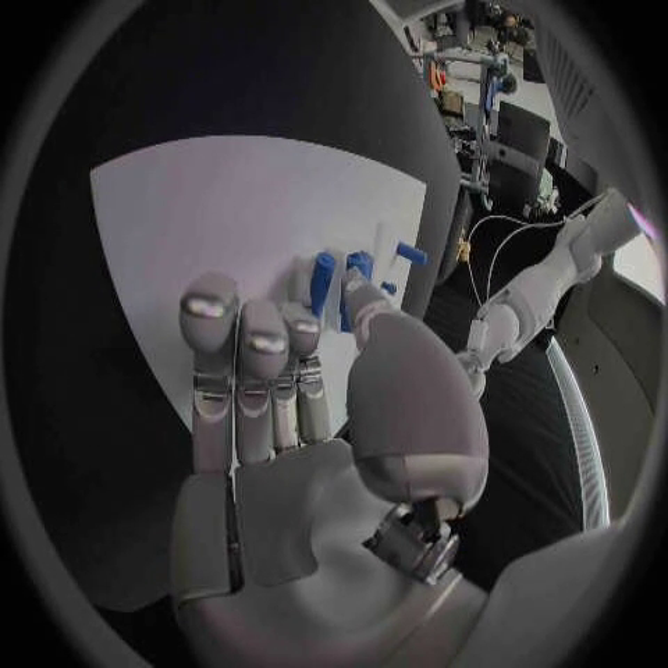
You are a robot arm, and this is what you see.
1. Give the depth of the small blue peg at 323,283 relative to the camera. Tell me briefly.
It's roughly 140 mm from the lens.
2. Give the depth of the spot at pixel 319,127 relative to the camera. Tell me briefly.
It's roughly 101 mm from the lens.
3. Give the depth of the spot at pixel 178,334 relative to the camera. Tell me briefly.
It's roughly 91 mm from the lens.
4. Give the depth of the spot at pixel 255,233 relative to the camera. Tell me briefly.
It's roughly 105 mm from the lens.
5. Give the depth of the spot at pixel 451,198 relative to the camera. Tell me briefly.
It's roughly 439 mm from the lens.
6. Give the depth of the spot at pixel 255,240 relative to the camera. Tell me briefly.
It's roughly 107 mm from the lens.
